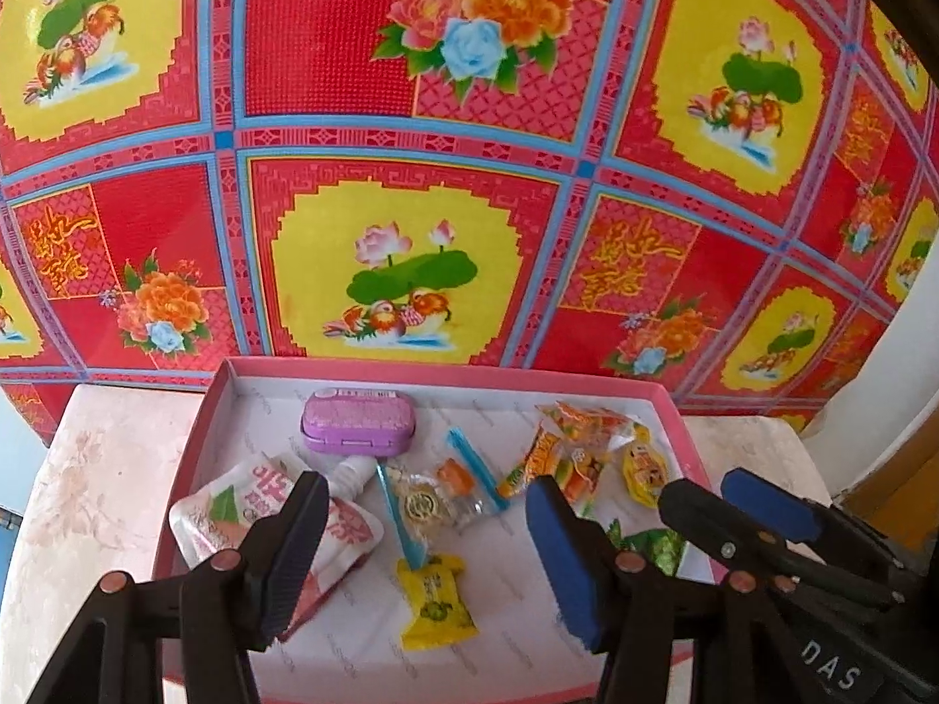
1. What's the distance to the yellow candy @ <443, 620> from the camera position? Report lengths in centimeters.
14.8 centimeters
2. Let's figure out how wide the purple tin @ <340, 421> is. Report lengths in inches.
2.2 inches
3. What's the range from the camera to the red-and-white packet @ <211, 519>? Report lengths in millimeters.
140 millimeters
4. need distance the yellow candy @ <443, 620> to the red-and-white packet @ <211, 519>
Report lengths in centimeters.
10.4 centimeters
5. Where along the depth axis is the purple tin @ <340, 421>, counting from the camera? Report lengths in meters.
0.197 meters
